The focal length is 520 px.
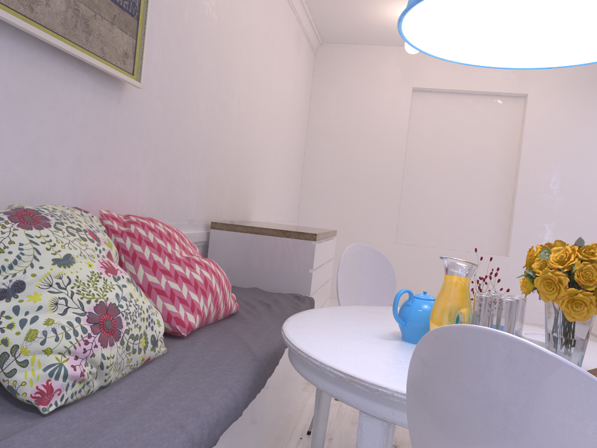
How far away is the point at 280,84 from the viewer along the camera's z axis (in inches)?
181

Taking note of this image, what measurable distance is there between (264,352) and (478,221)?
465 centimetres

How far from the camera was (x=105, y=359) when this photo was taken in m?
1.23

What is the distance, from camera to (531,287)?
4.12 ft

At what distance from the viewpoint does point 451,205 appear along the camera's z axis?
590 cm

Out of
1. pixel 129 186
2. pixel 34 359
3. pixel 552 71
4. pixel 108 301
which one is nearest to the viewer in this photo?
pixel 34 359

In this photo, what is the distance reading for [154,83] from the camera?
2.35 metres

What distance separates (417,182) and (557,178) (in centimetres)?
147

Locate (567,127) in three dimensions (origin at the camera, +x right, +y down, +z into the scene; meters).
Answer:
(2.88, -1.03, 5.54)

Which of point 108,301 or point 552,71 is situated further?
point 552,71

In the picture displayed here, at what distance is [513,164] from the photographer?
18.9ft

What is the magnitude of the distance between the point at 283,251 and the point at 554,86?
4.13 metres

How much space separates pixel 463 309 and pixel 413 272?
15.3 feet

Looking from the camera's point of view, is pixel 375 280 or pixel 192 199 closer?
pixel 375 280

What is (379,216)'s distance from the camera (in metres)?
5.92

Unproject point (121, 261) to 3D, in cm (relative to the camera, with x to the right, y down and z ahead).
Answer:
(-63, 13, 183)

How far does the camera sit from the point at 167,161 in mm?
2569

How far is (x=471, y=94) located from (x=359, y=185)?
1.63m

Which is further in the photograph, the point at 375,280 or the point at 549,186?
the point at 549,186

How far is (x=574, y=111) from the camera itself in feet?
18.1

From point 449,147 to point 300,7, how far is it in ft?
7.53

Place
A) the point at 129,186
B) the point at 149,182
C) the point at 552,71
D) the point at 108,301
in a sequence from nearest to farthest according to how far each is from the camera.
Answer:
the point at 108,301, the point at 129,186, the point at 149,182, the point at 552,71

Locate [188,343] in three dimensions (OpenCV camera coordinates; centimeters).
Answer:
(-37, 40, 174)
